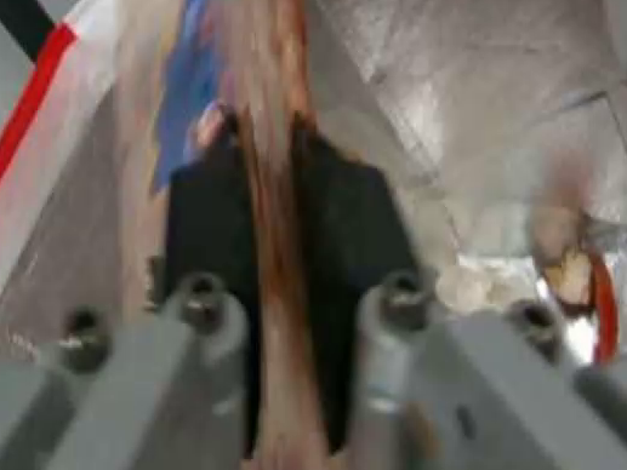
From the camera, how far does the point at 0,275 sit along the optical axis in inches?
7.82

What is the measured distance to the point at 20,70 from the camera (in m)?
0.833

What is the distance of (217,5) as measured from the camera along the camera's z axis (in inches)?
5.66

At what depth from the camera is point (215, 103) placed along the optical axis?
14.1 cm

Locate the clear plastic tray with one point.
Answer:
(262, 1)
